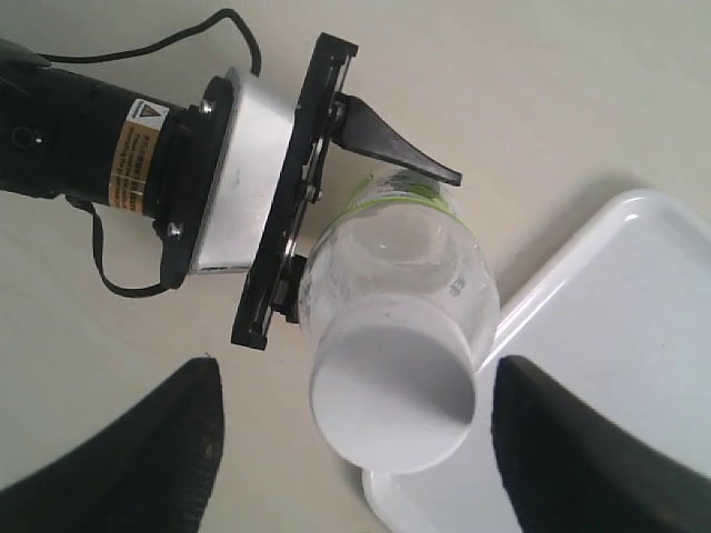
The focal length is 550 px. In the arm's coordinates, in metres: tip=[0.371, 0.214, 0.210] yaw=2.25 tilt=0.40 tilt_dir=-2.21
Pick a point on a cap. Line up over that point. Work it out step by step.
Cap: at (390, 389)
Where the gripper would land: (361, 395)
Gap right in the image ≈ 0.006 m
Gap up in the image ≈ 0.001 m
Image right, in the arm's axes = (cos(yaw), sin(yaw)) = (cos(2.25), sin(2.25)) = (-0.628, 0.778)
Image up, in the arm's axes = (-sin(yaw), cos(yaw)) = (-0.778, -0.628)
Move = gap right × image right + gap up × image up = 0.006 × (-0.628, 0.778) + 0.001 × (-0.778, -0.628) = (-0.005, 0.004) m
Target = tip + move = (0.371, 0.214) + (-0.005, 0.004) = (0.366, 0.218) m
Distance to move = √((-0.005)² + 0.004²) = 0.006 m
Already lined up (within 0.02 m)? 0.006 < 0.02, so yes
